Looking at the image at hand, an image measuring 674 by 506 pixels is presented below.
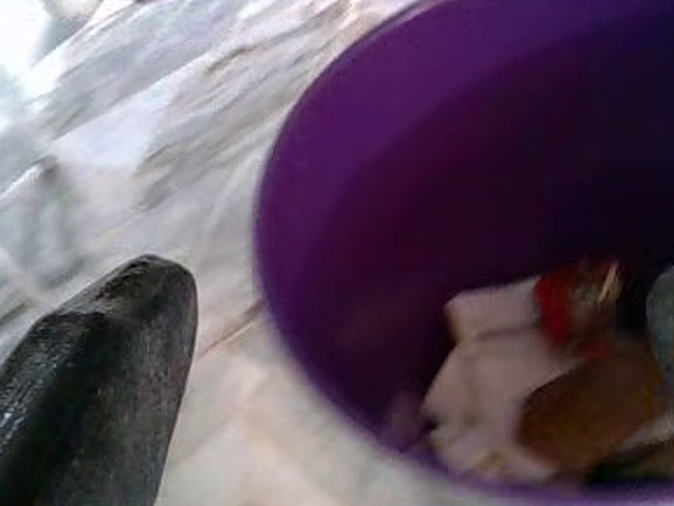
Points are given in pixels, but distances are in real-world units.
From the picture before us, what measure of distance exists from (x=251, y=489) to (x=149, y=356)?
2.805 ft

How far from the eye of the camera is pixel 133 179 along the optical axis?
1.24 meters

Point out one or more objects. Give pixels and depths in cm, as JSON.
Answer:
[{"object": "trash", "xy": [557, 386], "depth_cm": 48.2}]

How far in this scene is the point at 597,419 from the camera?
448 mm

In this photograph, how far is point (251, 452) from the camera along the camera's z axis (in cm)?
91.0

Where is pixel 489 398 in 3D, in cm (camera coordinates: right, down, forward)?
(10.6, 10.1, 49.2)

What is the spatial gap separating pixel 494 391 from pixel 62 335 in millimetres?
453

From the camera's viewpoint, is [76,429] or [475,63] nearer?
[76,429]

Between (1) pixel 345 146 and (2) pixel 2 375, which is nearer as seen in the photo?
(2) pixel 2 375

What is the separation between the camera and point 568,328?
509mm

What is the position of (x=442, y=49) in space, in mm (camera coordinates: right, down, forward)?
(58, -113, 389)

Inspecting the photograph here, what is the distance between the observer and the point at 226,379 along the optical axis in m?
0.97

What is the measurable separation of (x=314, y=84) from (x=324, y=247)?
0.281 ft

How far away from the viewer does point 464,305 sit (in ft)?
1.71

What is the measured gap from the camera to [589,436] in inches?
17.44

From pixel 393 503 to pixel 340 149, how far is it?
554 mm

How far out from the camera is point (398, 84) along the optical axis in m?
0.39

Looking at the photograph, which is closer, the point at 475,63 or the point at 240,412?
the point at 475,63
